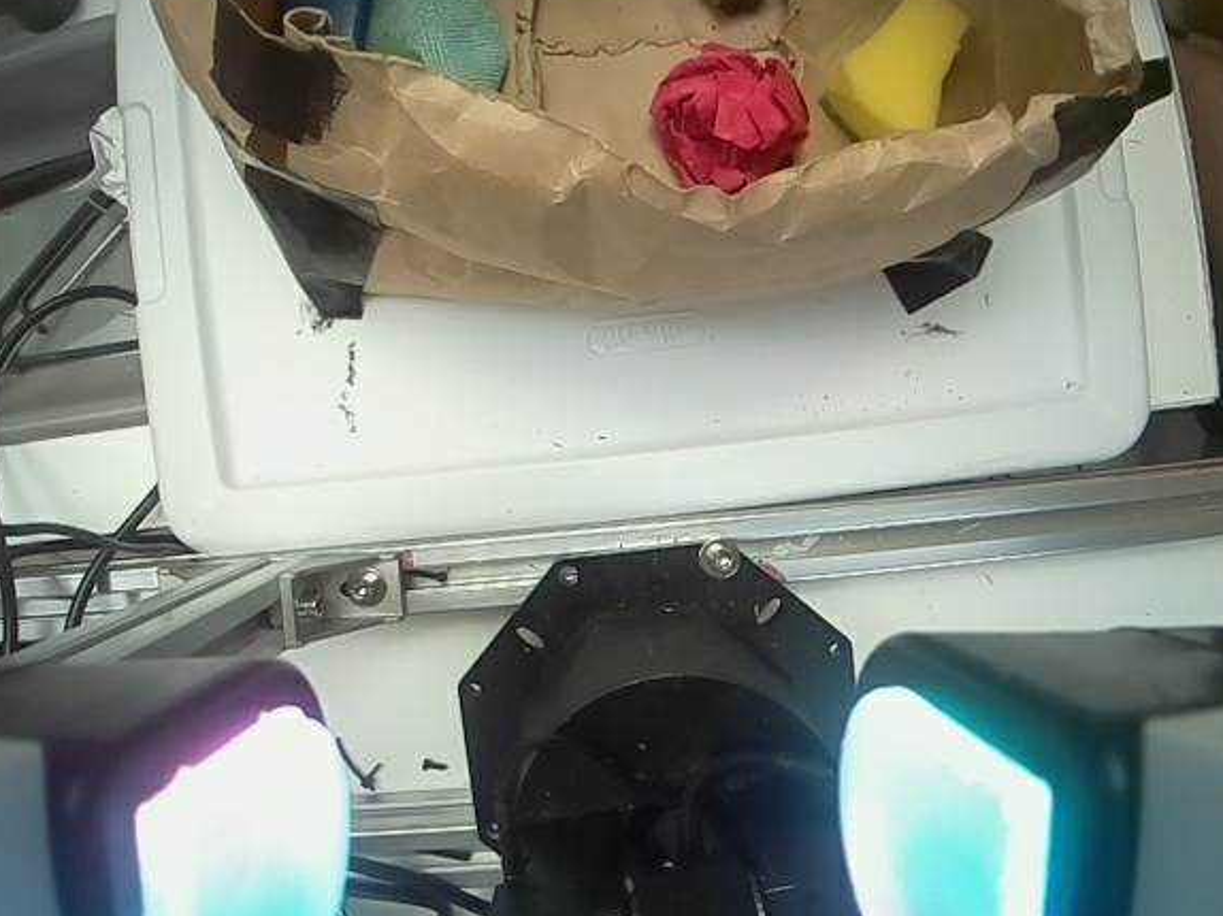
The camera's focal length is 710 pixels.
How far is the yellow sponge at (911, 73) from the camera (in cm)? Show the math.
Actual span ≈ 3.3 cm
Edges: (865, 43), (941, 93)
Apparent span = √((941 - 865)² + (93 - 43)²) = 91 px
Distance = focal length · actual span / apparent span = 710 · 3.3 / 91 = 25.7 cm
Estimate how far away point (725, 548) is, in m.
0.27
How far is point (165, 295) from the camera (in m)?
0.28
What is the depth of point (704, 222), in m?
0.15
